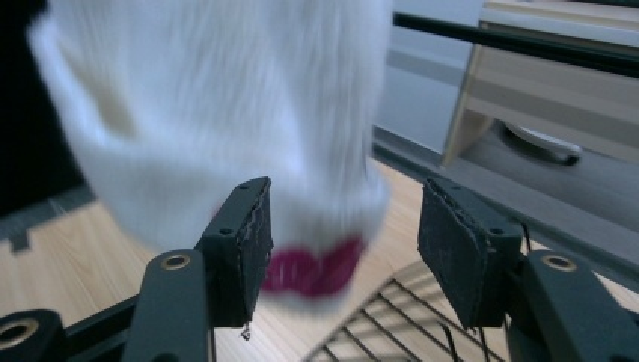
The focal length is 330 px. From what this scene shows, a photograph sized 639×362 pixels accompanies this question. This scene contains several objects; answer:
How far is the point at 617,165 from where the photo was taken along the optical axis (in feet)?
5.358

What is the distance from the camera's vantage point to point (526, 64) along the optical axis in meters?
1.206

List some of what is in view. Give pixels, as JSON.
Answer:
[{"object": "triangular wire rack", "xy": [385, 332]}]

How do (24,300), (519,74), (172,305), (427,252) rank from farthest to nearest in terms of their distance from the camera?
(519,74) → (24,300) → (427,252) → (172,305)

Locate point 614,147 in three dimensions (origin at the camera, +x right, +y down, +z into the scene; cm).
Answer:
(102.2, -11.6, 112.6)

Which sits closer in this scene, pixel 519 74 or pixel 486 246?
pixel 486 246

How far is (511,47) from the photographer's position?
0.912m

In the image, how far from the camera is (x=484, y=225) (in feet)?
0.248

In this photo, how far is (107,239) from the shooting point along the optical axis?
1.532ft

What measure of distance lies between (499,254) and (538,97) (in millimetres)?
1434

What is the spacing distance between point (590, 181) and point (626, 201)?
0.498 ft

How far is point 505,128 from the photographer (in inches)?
75.60

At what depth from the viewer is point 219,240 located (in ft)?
0.209

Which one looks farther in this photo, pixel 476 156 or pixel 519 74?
pixel 476 156

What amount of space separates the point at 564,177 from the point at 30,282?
192.5cm

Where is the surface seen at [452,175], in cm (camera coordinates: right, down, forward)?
(64.6, -2.3, 157.7)

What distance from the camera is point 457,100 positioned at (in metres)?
1.419

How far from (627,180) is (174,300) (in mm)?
2103
